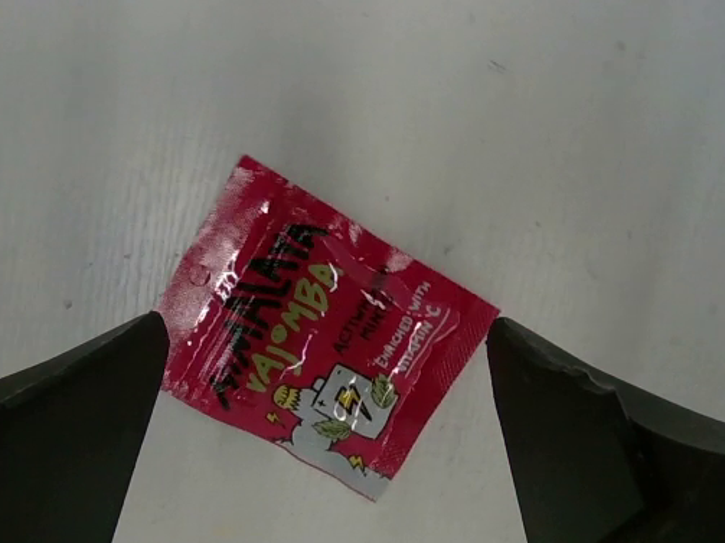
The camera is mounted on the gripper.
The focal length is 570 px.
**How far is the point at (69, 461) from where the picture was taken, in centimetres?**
9.8 cm.

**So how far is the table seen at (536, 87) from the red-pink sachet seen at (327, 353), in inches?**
4.7 in.

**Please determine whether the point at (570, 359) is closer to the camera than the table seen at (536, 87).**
Yes.

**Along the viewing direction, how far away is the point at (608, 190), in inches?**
8.1 in.

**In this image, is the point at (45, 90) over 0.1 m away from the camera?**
Yes.

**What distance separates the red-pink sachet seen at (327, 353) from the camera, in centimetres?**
20.3 cm.

